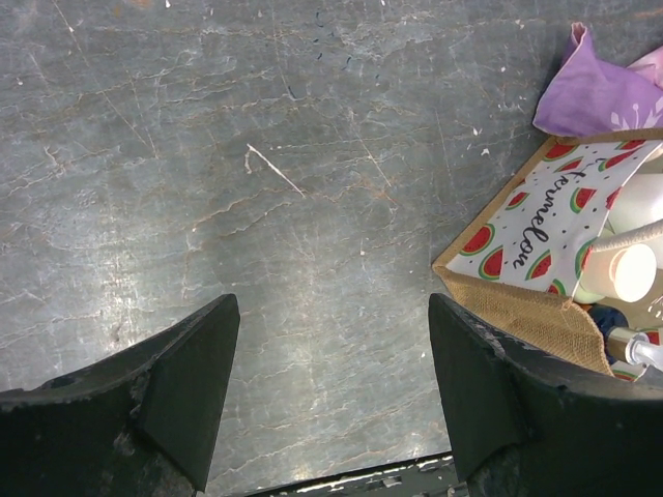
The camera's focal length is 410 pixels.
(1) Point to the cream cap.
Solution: [631, 271]
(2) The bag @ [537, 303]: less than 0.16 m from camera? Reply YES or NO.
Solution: NO
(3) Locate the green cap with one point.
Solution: no green cap in this image
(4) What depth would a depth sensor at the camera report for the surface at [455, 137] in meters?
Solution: about 0.423 m
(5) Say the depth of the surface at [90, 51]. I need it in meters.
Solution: about 0.301 m
